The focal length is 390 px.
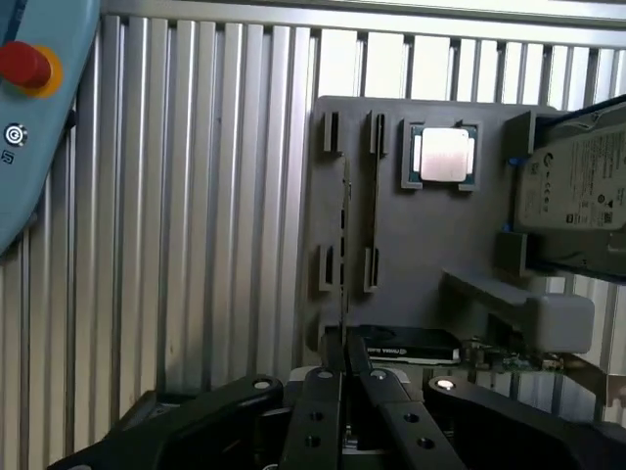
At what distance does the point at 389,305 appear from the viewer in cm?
33.0

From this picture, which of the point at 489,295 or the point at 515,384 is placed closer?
the point at 489,295

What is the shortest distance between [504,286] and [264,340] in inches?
7.84

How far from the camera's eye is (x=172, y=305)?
1.102ft

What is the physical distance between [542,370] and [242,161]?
0.899 ft

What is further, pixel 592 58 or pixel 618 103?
pixel 592 58

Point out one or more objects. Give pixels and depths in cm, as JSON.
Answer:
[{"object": "silver processor", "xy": [443, 154], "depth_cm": 31.0}, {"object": "ram", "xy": [344, 245], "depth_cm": 32.5}, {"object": "hard drive", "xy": [576, 196], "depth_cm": 24.9}, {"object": "grey parts holder", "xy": [422, 245], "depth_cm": 32.8}]

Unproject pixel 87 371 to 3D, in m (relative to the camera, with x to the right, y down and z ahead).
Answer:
(-0.199, 0.117, 0.337)

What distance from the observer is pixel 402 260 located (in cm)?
32.8

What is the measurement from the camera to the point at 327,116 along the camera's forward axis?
0.987 feet

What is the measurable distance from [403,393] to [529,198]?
0.258 m

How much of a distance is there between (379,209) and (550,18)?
0.730 feet

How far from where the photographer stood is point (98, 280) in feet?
1.091

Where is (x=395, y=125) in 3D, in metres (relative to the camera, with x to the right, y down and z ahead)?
(0.070, -0.095, 0.321)

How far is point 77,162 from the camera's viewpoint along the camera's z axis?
326mm

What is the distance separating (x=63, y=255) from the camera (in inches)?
13.01

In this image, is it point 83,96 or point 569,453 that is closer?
point 569,453

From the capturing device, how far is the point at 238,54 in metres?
0.325
